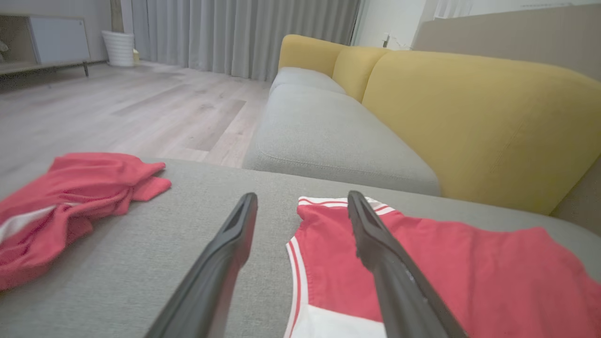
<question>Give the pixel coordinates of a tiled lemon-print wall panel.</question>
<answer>I'd need a view that shows the tiled lemon-print wall panel, and this one doesn't.</answer>
<question>Give the pixel coordinates of any garment.</question>
<answer>(469,277)</answer>
